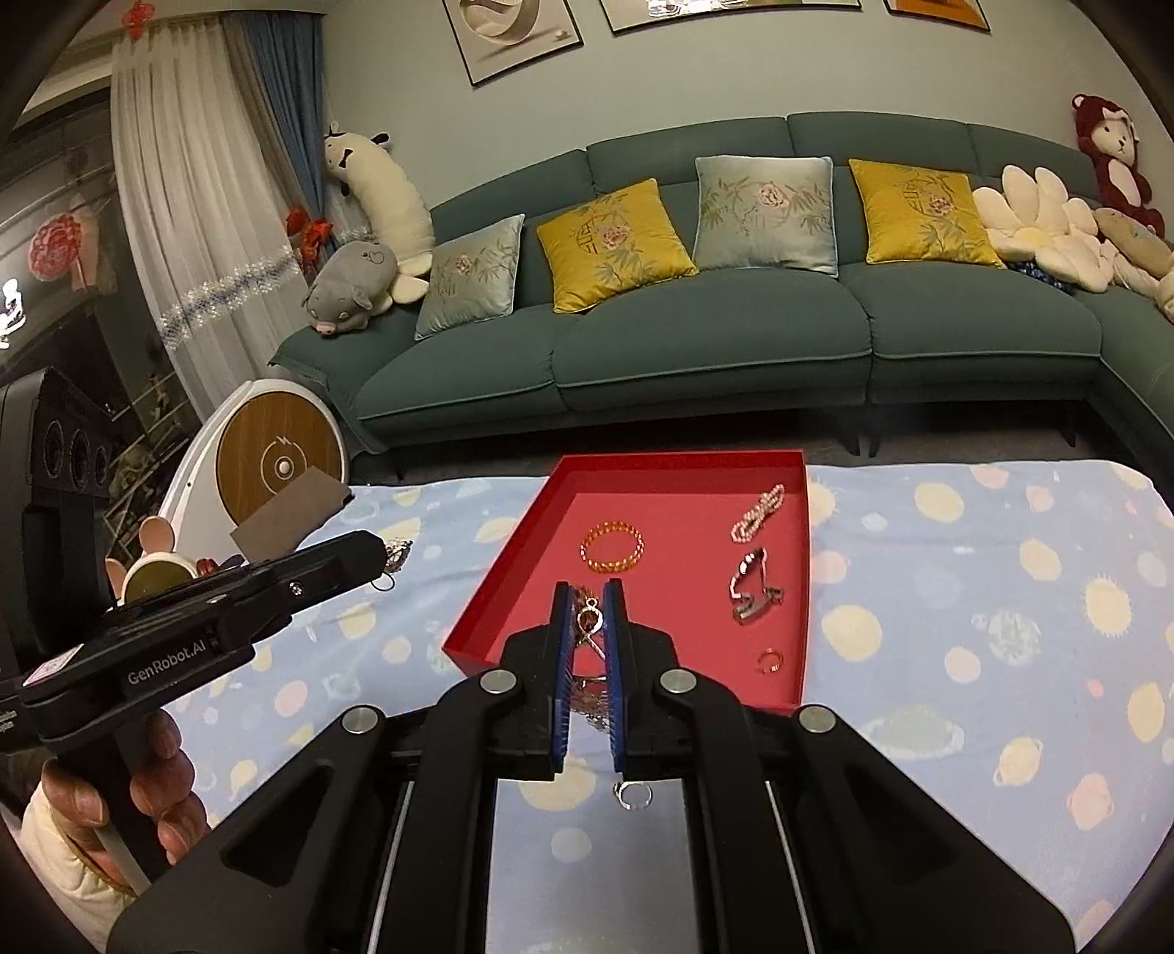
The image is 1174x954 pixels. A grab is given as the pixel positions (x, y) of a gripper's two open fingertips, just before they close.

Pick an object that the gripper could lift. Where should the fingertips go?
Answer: [[732, 556], [773, 628]]

